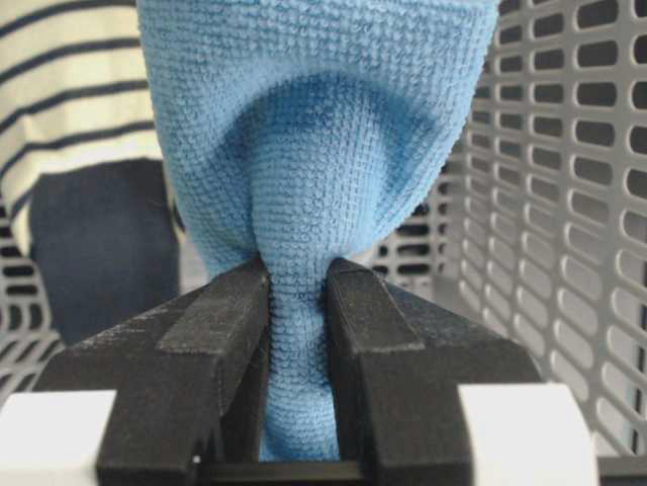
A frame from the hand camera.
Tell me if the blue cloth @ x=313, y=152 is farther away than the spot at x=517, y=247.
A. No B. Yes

A.

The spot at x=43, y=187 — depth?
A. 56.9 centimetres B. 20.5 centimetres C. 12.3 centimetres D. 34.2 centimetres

D.

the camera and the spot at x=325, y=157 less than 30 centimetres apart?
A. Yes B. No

A.

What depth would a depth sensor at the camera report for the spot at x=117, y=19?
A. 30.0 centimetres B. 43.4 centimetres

A.

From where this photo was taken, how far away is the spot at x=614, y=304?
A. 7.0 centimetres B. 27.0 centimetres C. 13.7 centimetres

B.

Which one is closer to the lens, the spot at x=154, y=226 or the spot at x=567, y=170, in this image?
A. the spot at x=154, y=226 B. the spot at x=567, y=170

B.

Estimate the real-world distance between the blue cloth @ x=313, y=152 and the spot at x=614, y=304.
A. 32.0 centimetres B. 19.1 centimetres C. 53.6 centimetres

B.

